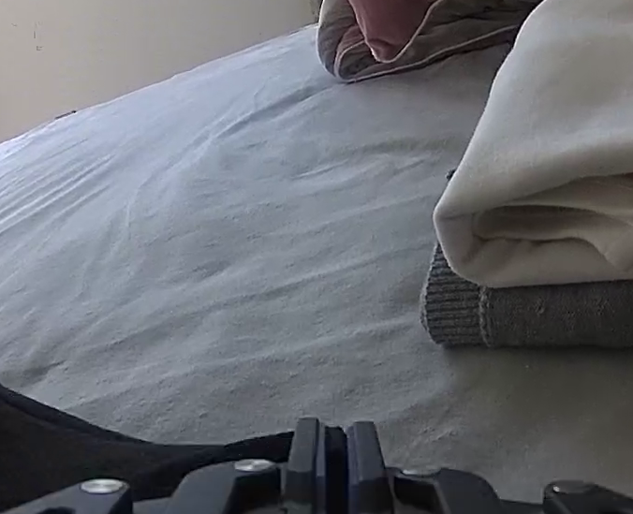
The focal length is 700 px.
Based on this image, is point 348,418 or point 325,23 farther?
point 325,23

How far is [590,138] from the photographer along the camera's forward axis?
0.196 m

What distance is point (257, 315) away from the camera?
1.055 ft

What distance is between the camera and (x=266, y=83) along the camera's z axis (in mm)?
881

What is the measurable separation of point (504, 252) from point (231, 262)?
195mm

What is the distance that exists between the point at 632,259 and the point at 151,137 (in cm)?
71.3

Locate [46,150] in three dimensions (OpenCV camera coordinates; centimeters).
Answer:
(-41.0, -16.2, 99.5)

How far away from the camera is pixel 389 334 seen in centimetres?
27.1

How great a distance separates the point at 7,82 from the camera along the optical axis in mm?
2358

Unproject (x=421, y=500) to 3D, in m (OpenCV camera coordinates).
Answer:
(0.015, 0.034, 0.092)

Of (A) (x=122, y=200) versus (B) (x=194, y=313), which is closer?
(B) (x=194, y=313)

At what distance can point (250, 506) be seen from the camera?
0.092 m

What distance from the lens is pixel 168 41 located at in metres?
2.304

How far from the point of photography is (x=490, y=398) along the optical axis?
0.727 feet

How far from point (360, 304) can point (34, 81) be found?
7.899 ft

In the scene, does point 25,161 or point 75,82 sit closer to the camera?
point 25,161

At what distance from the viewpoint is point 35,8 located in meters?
2.259

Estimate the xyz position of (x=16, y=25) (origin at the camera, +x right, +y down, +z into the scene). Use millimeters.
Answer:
(-1097, -843, 2278)

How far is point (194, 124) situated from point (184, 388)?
57.9cm

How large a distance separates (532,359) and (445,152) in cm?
22.1

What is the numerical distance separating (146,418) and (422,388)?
11.3cm

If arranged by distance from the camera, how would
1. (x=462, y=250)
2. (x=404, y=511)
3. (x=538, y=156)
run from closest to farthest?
(x=404, y=511), (x=538, y=156), (x=462, y=250)

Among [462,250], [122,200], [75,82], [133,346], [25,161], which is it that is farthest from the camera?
[75,82]
